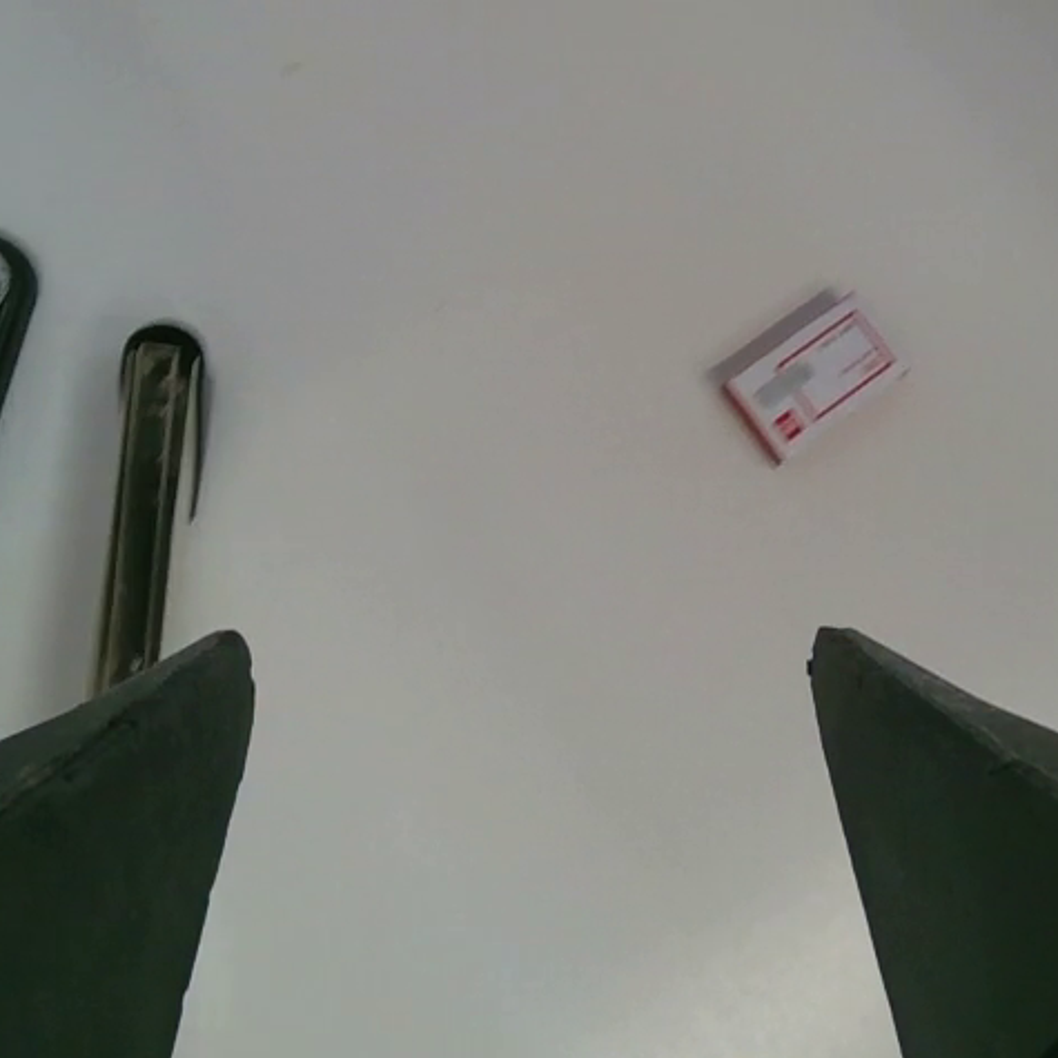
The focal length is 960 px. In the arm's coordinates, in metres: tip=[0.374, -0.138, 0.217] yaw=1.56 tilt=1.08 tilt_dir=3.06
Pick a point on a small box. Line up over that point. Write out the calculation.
Small box: pixel (816, 366)
Where the gripper would land: (465, 698)
Gap right in the picture: about 0.142 m
Gap up in the picture: about 0.134 m
Picture right, in the arm's axes = (cos(yaw), sin(yaw)) = (cos(1.56), sin(1.56)) = (0.011, 1.000)
Picture up, in the arm's axes = (-sin(yaw), cos(yaw)) = (-1.000, 0.011)
Move = gap right * picture right + gap up * picture up = 0.142 * (0.011, 1.000) + 0.134 * (-1.000, 0.011) = (-0.132, 0.143) m
Target = tip + move = (0.374, -0.138) + (-0.132, 0.143) = (0.242, 0.005) m
Length of the move = sqrt((-0.132)^2 + 0.143^2) = 0.195 m
Already lined up (within 0.02 m)? 0.195 >= 0.02, so no
